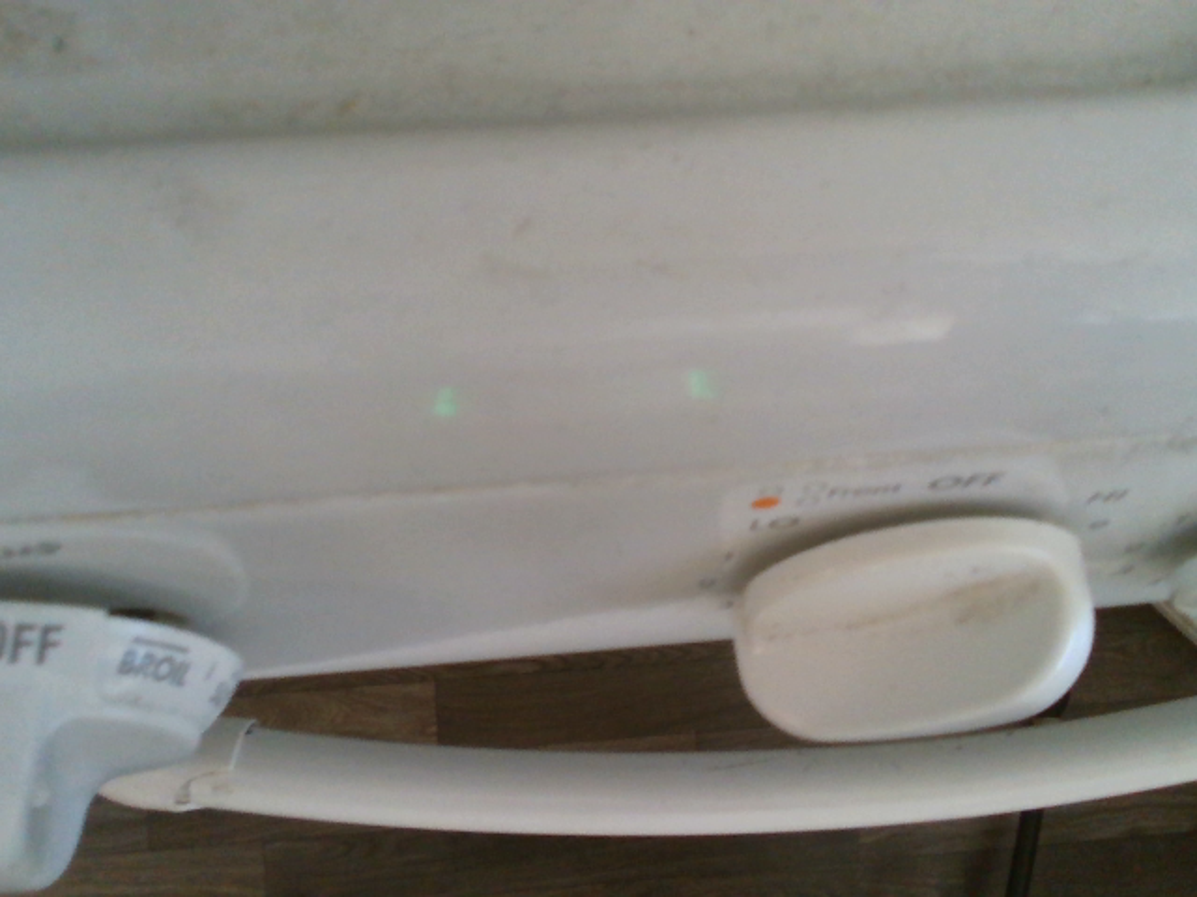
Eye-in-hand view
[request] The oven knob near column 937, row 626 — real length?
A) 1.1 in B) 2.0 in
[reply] B
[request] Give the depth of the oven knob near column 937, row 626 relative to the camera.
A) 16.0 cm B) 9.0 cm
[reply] A
